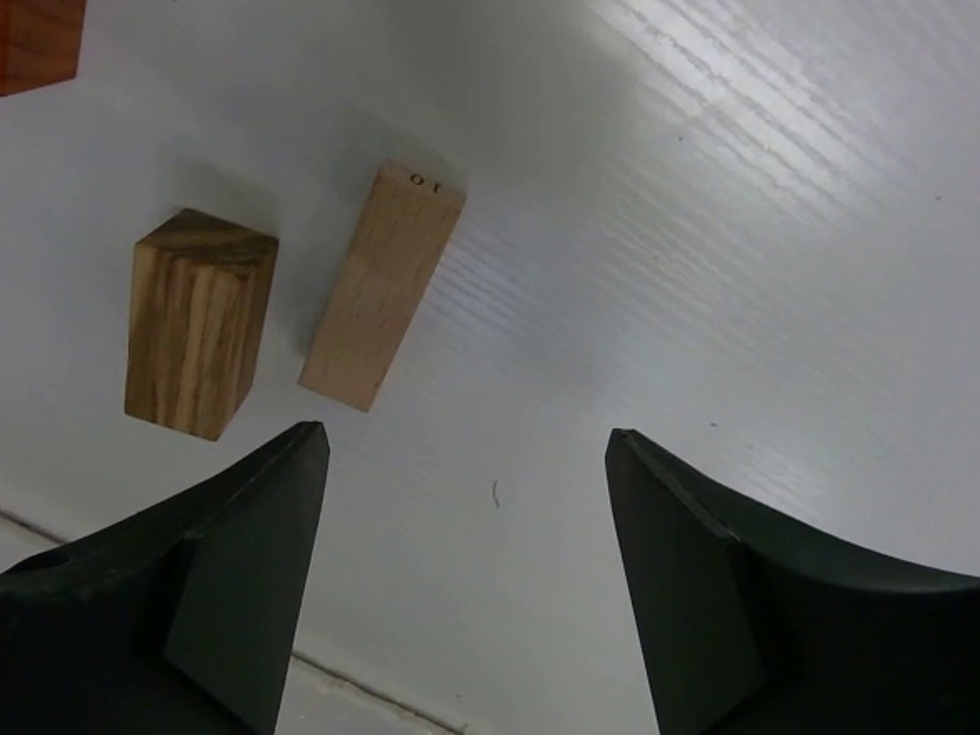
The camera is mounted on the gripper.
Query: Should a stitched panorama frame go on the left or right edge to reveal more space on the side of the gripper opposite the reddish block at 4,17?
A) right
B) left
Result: A
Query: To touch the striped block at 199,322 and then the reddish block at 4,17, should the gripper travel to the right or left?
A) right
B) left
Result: B
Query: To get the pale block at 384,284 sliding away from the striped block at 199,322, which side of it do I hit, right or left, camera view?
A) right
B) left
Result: B
